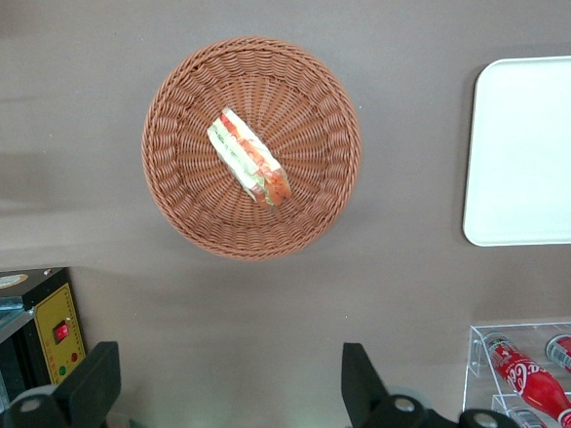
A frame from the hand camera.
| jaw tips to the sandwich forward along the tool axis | 30.7 centimeters |
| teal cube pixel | Not in view |
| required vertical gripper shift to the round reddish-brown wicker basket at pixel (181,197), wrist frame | Up 3.1 centimeters |
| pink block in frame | No |
